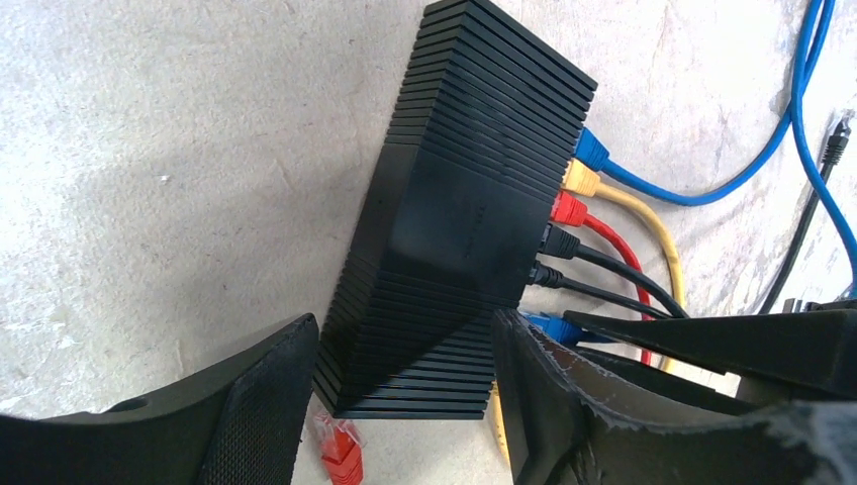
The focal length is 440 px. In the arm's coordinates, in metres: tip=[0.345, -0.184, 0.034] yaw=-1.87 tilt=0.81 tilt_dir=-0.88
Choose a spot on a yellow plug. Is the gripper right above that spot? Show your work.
Yellow plug: pixel (581, 181)
Going straight down, the gripper lands at: (411, 317)
Offset right in the image ≈ 0.083 m
Offset up in the image ≈ 0.044 m
Image right, in the arm's axes = (cos(yaw), sin(yaw)) = (cos(-1.87), sin(-1.87)) = (-0.295, -0.956)
Image up, in the arm's axes = (-sin(yaw), cos(yaw)) = (0.956, -0.295)
Move = offset right * image right + offset up * image up = 0.083 * (-0.295, -0.956) + 0.044 * (0.956, -0.295) = (0.018, -0.092) m
Target = tip + move = (0.345, -0.184) + (0.018, -0.092) = (0.363, -0.276) m
Distance to move = sqrt(0.018^2 + (-0.092)^2) = 0.094 m
Lined up (within 0.02 m)? 0.094 >= 0.02, so no
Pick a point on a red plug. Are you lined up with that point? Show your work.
Red plug: pixel (569, 211)
Going straight down, the gripper lands at: (411, 317)
Offset right in the image ≈ 0.078 m
Offset up in the image ≈ 0.031 m
Image right, in the arm's axes = (cos(yaw), sin(yaw)) = (cos(-1.87), sin(-1.87)) = (-0.295, -0.956)
Image up, in the arm's axes = (-sin(yaw), cos(yaw)) = (0.956, -0.295)
Move = offset right * image right + offset up * image up = 0.078 * (-0.295, -0.956) + 0.031 * (0.956, -0.295) = (0.007, -0.084) m
Target = tip + move = (0.345, -0.184) + (0.007, -0.084) = (0.352, -0.268) m
Distance to move = sqrt(0.007^2 + (-0.084)^2) = 0.084 m
Lined up (within 0.02 m)? 0.084 >= 0.02, so no
